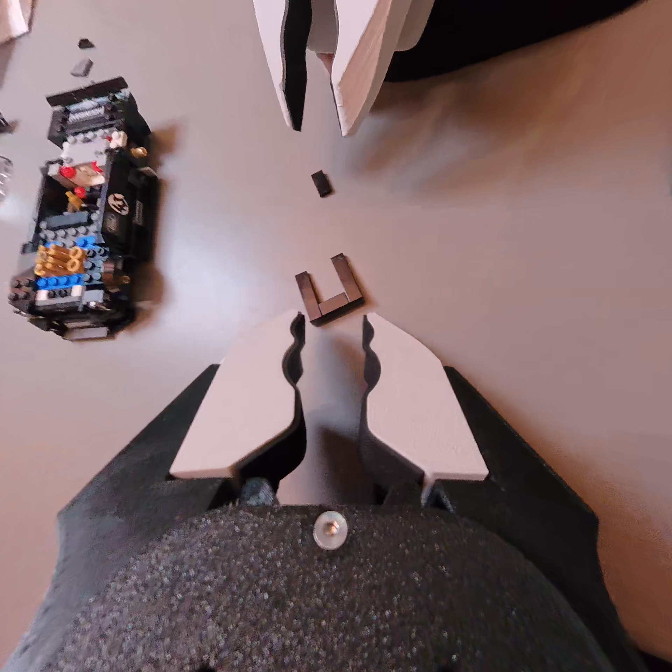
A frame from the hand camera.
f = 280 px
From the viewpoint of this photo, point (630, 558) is 0.11 metres away.
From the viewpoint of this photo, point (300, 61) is 0.14 metres away.
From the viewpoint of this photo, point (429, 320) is 0.15 metres away.
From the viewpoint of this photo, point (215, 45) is 0.22 metres away.
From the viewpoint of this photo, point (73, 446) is 0.17 metres away.
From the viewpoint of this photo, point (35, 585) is 0.16 metres away.
